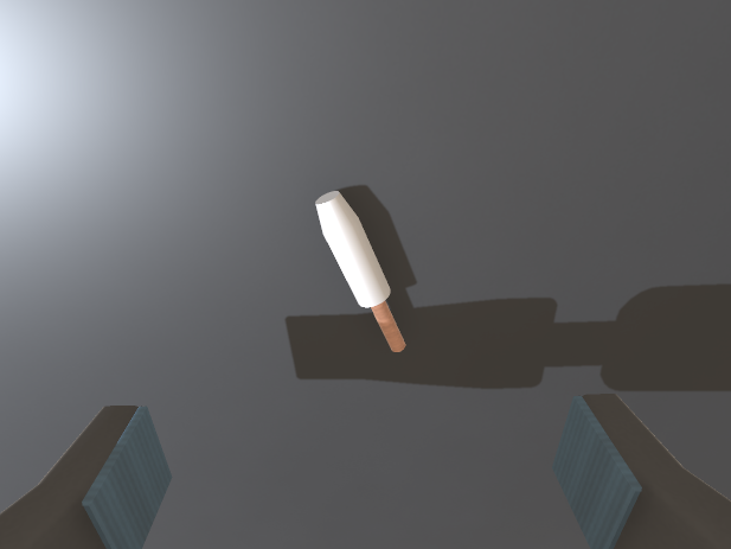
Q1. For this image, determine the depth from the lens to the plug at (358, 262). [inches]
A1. Estimated at 3.6 in.

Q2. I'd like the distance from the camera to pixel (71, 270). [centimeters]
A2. Roughly 10.0 cm from the viewpoint.

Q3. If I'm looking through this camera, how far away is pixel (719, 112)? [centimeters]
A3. I'd say 8.7 cm.

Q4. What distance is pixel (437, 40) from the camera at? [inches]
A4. Around 3.1 in.

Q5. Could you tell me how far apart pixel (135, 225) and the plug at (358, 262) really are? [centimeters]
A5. Estimated: 5.1 cm.

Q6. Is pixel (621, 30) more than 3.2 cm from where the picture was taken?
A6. yep

